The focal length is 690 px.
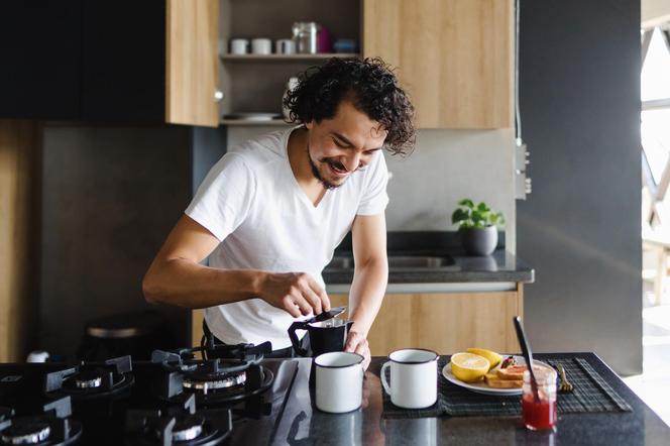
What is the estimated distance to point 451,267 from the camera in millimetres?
2916

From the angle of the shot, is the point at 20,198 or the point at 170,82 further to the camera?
the point at 20,198

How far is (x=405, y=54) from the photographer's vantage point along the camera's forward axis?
10.2 feet

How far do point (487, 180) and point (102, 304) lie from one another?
2.03 m

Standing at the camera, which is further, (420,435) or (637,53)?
(637,53)

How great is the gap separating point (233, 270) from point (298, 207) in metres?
0.39

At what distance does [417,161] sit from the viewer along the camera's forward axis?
138 inches

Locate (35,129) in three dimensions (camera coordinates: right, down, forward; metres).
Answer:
(-1.44, -0.45, 3.33)

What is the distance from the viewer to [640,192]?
405cm

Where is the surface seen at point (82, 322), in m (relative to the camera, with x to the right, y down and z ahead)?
(-1.26, 0.49, 3.44)

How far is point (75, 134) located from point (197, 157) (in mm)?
714

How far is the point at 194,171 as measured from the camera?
3.05 meters

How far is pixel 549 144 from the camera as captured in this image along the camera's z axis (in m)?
4.05

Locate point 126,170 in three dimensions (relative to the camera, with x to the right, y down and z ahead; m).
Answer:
(-1.02, -0.26, 3.39)

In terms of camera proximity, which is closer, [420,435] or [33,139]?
[420,435]

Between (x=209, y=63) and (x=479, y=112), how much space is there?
1.24 meters

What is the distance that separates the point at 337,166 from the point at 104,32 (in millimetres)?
1497

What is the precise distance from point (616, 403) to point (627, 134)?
10.2ft

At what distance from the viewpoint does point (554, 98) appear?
4.02 m

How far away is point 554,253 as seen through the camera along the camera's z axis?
4.10 meters

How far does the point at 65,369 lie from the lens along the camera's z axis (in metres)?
1.40

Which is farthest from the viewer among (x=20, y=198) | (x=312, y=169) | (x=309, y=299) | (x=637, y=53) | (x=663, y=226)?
(x=663, y=226)

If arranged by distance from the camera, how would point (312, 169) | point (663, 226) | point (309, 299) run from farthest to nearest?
point (663, 226) > point (312, 169) > point (309, 299)
